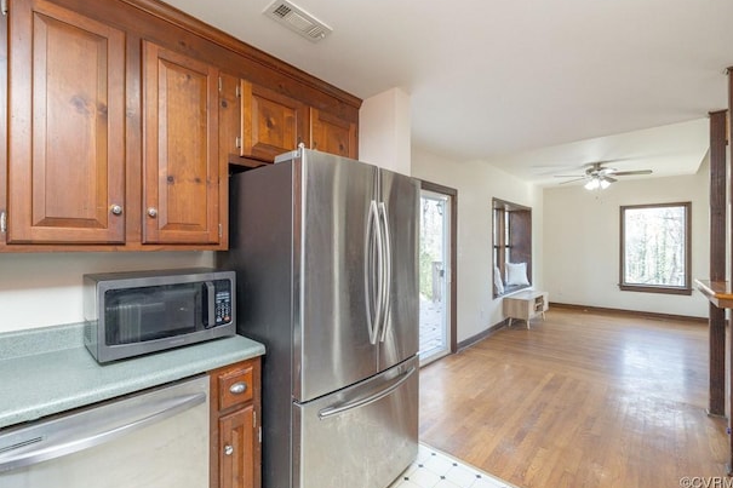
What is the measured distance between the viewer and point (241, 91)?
5.90ft

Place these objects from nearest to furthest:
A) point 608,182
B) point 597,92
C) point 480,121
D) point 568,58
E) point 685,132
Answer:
point 568,58, point 597,92, point 480,121, point 685,132, point 608,182

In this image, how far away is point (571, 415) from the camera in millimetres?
2742

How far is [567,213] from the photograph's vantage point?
279 inches

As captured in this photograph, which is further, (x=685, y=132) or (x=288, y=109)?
(x=685, y=132)

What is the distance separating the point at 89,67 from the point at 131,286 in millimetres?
889

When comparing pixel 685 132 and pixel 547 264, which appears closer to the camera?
pixel 685 132

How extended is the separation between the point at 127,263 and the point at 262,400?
97cm

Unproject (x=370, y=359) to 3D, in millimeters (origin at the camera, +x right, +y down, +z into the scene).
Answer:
(19, 592, 1769)

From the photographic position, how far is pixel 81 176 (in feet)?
4.41

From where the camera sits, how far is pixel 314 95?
2175 millimetres

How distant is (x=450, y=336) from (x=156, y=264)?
3410mm

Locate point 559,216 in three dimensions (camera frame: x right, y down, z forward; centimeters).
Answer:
(407, -60, 719)

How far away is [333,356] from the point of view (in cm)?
160

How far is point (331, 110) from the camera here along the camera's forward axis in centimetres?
228

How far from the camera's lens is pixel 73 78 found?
1316 mm

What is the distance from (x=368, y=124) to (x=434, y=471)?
2323 millimetres

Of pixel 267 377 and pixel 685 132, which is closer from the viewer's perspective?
pixel 267 377

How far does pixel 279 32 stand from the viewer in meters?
1.70

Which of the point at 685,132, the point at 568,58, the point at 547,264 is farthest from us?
the point at 547,264

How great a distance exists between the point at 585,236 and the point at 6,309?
806cm

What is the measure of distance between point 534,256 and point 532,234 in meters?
0.45

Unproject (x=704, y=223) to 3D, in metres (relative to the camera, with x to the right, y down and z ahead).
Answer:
(5.67, -0.35, 5.70)
